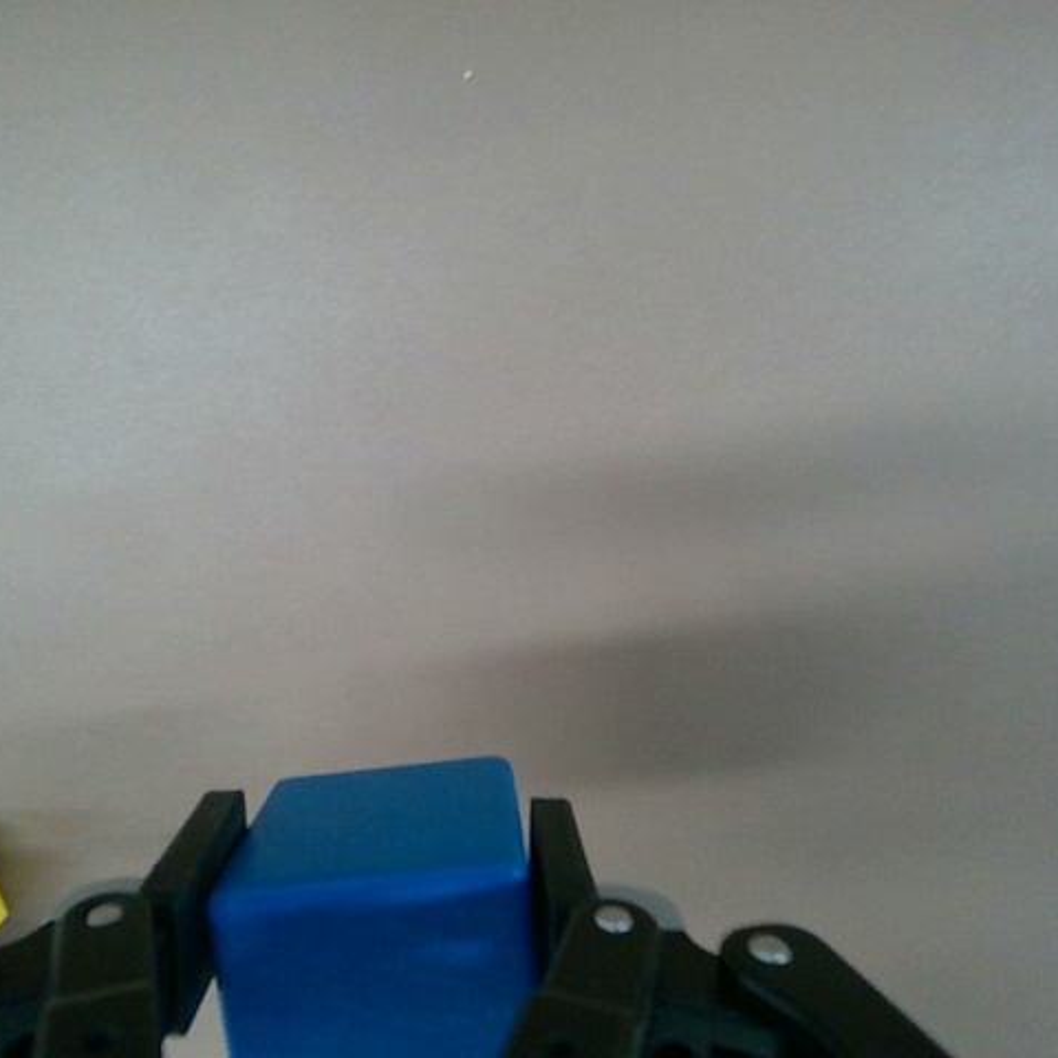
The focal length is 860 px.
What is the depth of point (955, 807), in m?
0.325
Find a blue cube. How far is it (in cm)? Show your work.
Pixel: (371, 904)
Opposite edges: (213, 933), (527, 903)
Size in the image = √((527 − 213)² + (933 − 903)²) = 315 px
True size ≈ 4.6 cm
Distance from the camera = focal length × true size / size in the image = 860 × 4.6 / 315 = 12.6 cm
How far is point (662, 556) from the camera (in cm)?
31.4
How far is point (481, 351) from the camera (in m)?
0.305
